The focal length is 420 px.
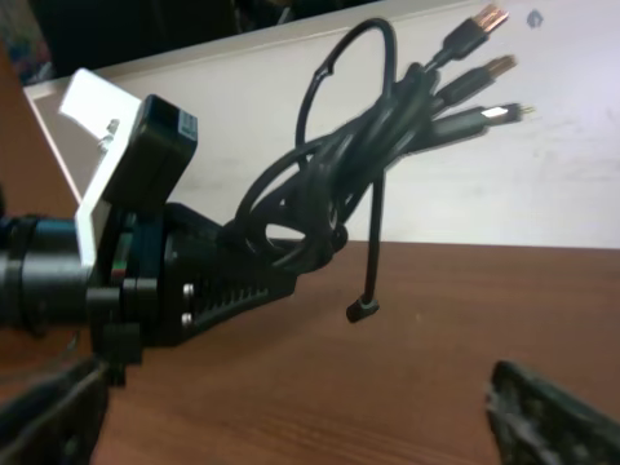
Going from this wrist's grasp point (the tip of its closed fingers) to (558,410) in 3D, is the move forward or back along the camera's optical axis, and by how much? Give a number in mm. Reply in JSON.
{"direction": "back", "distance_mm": 23}

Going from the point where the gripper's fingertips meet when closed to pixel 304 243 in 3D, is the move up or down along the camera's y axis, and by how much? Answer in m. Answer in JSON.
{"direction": "up", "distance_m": 0.028}

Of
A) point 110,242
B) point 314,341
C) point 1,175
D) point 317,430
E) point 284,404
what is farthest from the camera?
point 1,175

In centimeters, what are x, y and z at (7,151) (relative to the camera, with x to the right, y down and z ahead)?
(-68.2, -18.2, 92.1)

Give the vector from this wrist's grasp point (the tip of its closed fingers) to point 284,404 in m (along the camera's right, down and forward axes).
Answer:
(-0.028, 0.171, 0.404)

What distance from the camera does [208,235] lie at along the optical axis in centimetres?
22.4

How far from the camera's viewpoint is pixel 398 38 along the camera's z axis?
23.63 inches

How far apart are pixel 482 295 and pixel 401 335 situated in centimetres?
13.6

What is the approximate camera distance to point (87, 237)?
176 mm

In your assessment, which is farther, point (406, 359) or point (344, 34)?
point (344, 34)

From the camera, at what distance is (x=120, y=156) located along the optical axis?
0.16 meters

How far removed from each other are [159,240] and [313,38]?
0.55 meters

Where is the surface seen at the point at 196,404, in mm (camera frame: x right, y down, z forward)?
(-143, 218, 526)

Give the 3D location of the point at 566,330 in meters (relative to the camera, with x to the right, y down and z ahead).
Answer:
(0.310, 0.118, 0.510)

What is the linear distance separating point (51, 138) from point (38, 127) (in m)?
0.04

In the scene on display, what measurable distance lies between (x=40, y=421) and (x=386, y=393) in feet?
1.52

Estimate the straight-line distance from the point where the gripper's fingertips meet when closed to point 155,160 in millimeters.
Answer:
113

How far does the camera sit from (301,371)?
0.54 m

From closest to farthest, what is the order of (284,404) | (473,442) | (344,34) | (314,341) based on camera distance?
(473,442)
(284,404)
(314,341)
(344,34)

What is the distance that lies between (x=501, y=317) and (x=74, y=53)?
1.03 m

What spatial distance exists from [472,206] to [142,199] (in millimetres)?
604

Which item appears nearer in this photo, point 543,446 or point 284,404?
point 543,446

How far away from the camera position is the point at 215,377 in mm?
561

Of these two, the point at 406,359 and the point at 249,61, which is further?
the point at 249,61

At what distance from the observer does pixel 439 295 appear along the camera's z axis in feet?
2.02

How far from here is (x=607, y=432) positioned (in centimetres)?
6.4

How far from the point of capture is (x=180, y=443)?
1.571ft
